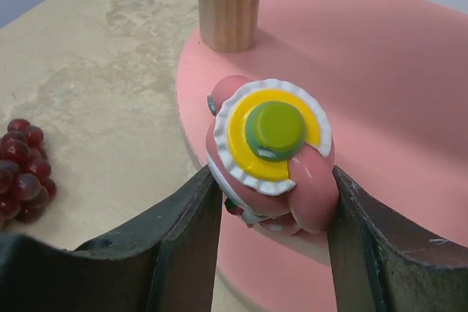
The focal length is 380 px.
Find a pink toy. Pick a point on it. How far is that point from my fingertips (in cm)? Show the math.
Where the fingertips would meet: pixel (273, 173), depth: about 14.9 cm
Pink toy: pixel (294, 203), depth: about 10.7 cm
Forward = object depth - fingertip depth = 10.7 - 14.9 = -4.2 cm
Right of the fingertips: about 0.6 cm
Down from the fingertips: about 0.3 cm
Straight-line distance = sqrt(forward^2 + right^2 + down^2) = sqrt((-4.2)^2 + 0.6^2 + 0.3^2) = 4.3 cm
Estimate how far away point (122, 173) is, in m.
0.361
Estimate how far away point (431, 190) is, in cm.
16.3
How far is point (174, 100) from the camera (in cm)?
41.7
